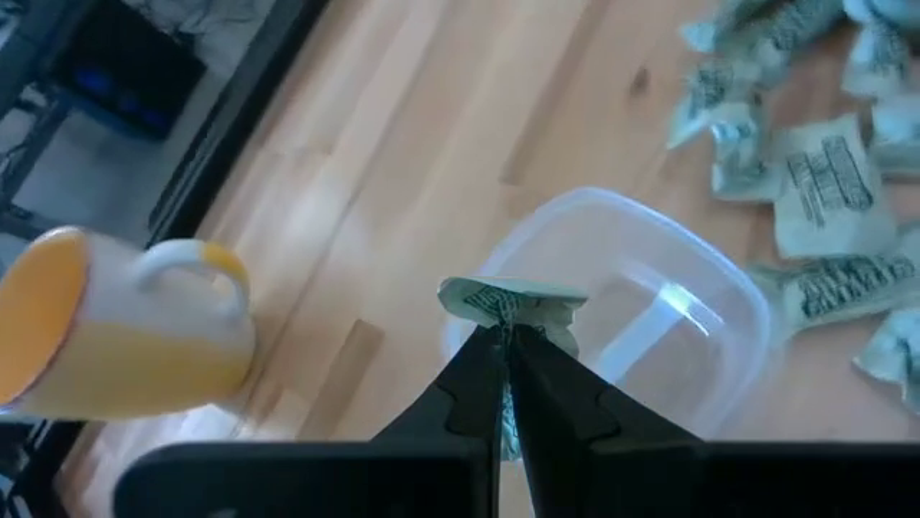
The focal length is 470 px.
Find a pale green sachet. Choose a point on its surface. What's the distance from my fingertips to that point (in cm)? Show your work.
Where the fingertips would meet: at (507, 344), depth ~ 11.0 cm
Pale green sachet: at (841, 288), depth ~ 15.5 cm
Ahead = object depth - fingertip depth = 15.5 - 11.0 = 4.5 cm
Right of the fingertips ~ 11.7 cm
Down from the fingertips ~ -1.0 cm
Distance = sqrt(ahead**2 + right**2 + down**2) = sqrt(4.5**2 + 11.7**2 + (-1.0)**2) = 12.6 cm
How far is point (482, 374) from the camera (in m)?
0.078
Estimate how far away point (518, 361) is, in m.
0.089
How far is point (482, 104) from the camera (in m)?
0.266
